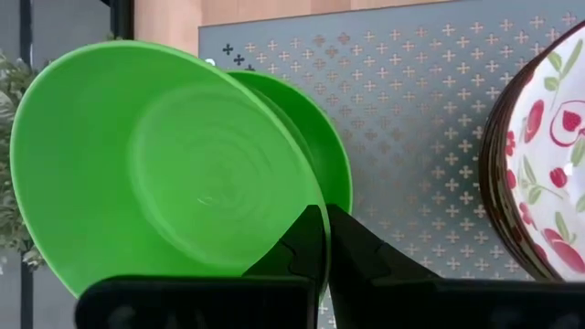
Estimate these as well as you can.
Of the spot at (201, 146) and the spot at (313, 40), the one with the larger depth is the spot at (313, 40).
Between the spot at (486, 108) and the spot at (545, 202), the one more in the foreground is the spot at (545, 202).
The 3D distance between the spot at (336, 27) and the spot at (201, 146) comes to 13 centimeters.
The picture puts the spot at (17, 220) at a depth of 19 centimeters.
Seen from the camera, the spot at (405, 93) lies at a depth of 19 centimeters.
